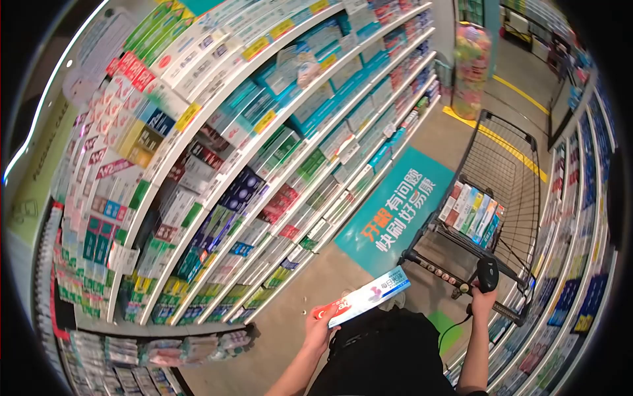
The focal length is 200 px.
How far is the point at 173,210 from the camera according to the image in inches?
22.95

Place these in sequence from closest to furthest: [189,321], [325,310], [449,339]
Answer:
[325,310], [449,339], [189,321]

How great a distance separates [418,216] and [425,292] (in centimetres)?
57.2

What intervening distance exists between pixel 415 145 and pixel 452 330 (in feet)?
4.60

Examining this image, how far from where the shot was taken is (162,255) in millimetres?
614

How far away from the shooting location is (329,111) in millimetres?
833

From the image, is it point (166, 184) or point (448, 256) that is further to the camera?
point (448, 256)

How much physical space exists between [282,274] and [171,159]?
1.14 metres

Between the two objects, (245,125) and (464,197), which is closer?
(245,125)

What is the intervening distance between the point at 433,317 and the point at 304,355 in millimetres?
1177

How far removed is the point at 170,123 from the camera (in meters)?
0.42

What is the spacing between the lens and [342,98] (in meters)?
0.83

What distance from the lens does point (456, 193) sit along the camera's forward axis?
819 mm

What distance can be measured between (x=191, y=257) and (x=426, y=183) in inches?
64.85

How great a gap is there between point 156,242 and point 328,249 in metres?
1.21

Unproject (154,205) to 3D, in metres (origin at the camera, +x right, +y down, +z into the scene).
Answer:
(-0.671, 0.026, 0.654)

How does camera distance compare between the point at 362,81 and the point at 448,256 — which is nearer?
the point at 362,81

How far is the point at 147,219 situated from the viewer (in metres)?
0.66

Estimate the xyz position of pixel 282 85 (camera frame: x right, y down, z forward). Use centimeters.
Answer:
(-11.0, -38.9, 60.9)

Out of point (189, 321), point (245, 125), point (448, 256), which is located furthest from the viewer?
point (448, 256)

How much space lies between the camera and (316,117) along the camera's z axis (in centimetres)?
82.1

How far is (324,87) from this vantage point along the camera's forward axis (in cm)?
73.2

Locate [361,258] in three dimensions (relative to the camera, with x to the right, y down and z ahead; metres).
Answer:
(0.348, 0.446, 1.465)
